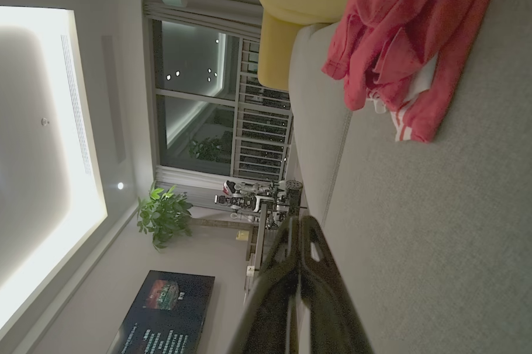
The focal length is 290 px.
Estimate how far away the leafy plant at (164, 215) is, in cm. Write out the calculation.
Physical size ≈ 74.0 cm
Edge pixels: (163, 248), (165, 191)
Size in the image = √((165 - 163)² + (248 - 191)²) = 57 px
Distance from the camera = focal length · physical size / size in the image = 290 · 74.0 / 57 = 376.5 cm
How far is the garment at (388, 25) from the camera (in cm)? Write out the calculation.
Physical size ≈ 8.6 cm
Edge pixels: (346, 9), (466, 56)
Size in the image = √((466 - 346)² + (56 - 9)²) = 129 px
Distance from the camera = focal length · physical size / size in the image = 290 · 8.6 / 129 = 19.3 cm
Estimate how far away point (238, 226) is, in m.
3.932
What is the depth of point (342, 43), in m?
0.240
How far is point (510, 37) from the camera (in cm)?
15.5
